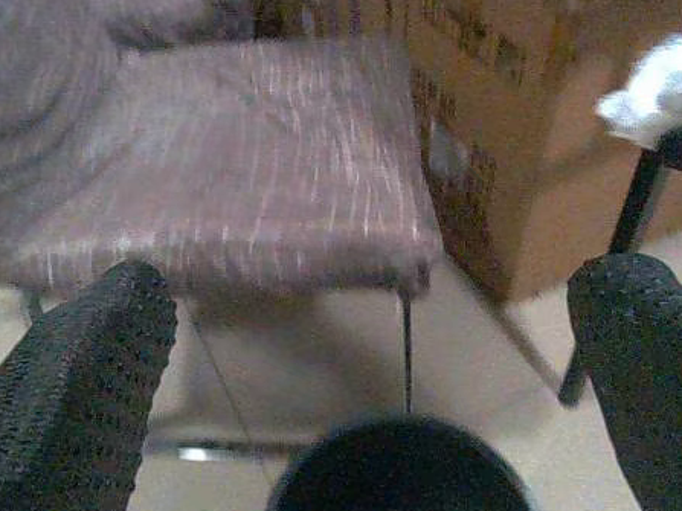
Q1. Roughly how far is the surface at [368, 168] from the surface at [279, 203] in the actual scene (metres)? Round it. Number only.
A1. 0.10

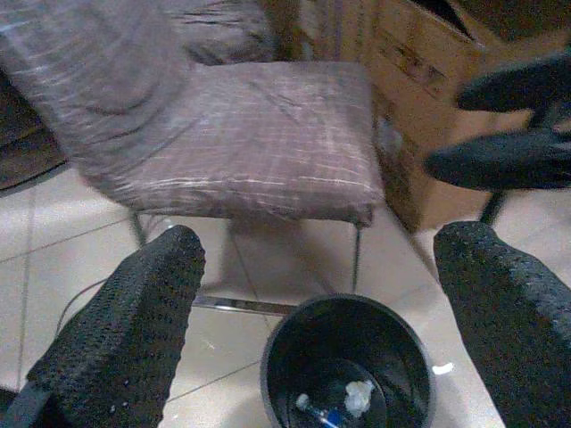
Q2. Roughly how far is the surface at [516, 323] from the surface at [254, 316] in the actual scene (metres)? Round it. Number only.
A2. 0.80

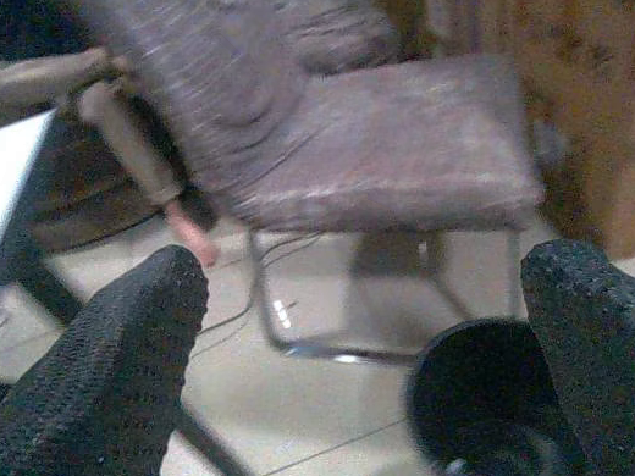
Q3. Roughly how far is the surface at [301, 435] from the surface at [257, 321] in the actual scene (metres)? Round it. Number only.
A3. 0.26

